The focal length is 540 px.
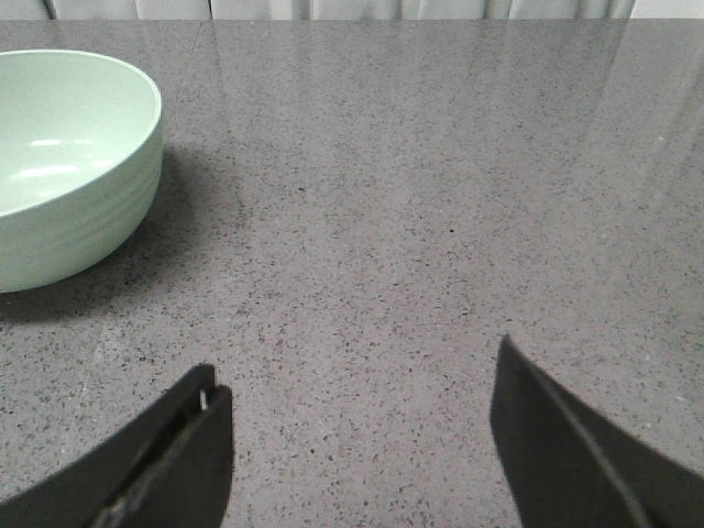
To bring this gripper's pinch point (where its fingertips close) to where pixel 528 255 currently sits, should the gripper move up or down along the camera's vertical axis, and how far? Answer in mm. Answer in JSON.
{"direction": "up", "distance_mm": 29}

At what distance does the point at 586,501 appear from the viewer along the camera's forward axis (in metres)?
0.074

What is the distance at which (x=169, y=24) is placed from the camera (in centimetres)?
67.8

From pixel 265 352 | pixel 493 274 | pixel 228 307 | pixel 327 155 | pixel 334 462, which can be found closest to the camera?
pixel 334 462

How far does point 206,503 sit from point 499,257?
32.4 cm

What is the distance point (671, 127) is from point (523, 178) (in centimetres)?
18.8

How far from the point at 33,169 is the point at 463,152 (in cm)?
35.2

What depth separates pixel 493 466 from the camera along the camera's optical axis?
0.279m

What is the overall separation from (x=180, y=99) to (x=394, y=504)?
0.437m

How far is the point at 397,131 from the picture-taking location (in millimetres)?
514

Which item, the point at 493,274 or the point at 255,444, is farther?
the point at 493,274

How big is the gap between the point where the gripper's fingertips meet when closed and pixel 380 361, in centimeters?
21.1

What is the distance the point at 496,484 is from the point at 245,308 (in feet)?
0.587

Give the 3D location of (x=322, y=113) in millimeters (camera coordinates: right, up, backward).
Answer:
(-25, 135, -535)

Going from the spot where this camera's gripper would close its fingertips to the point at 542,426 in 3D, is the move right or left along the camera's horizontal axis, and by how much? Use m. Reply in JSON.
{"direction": "right", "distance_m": 0.029}

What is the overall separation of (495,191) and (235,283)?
0.742 feet

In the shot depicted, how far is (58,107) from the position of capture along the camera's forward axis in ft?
1.346

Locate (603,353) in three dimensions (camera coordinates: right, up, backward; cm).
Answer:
(15.5, -6.2, -33.3)

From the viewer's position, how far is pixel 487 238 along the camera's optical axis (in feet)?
1.336

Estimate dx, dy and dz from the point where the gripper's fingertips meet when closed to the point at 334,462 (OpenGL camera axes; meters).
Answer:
(-0.010, -0.076, -0.162)

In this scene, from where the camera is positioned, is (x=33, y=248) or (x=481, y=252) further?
(x=481, y=252)

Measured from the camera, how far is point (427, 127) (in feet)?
1.709

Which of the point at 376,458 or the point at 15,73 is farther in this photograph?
the point at 15,73

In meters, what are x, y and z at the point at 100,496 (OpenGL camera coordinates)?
(-0.031, -0.031, -0.068)

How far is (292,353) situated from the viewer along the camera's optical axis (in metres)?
0.326

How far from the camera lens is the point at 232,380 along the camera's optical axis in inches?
12.26

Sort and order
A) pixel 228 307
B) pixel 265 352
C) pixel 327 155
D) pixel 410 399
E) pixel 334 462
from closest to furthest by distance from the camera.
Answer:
pixel 334 462 < pixel 410 399 < pixel 265 352 < pixel 228 307 < pixel 327 155
